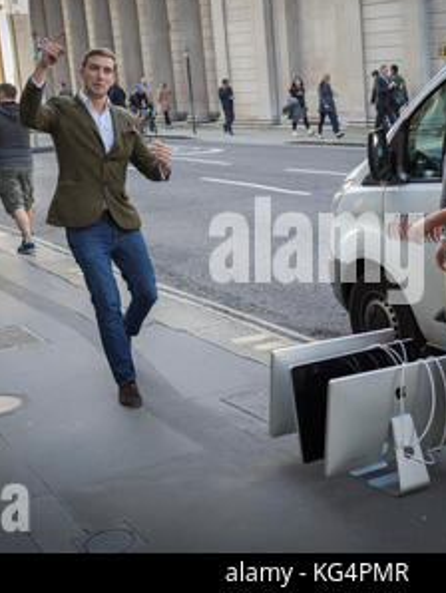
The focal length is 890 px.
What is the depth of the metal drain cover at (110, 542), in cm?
375.2
